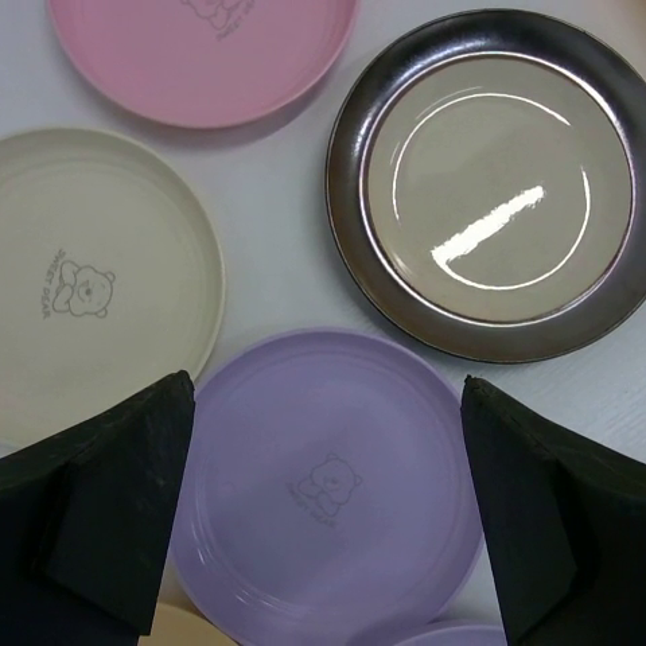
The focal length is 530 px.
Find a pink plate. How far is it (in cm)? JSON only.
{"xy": [202, 54], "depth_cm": 34.7}
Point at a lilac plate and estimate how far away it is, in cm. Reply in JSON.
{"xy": [323, 471], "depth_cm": 33.3}
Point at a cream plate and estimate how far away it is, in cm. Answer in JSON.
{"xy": [67, 303], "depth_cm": 33.5}
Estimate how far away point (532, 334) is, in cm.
32.6
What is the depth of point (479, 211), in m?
0.35
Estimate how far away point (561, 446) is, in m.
0.09
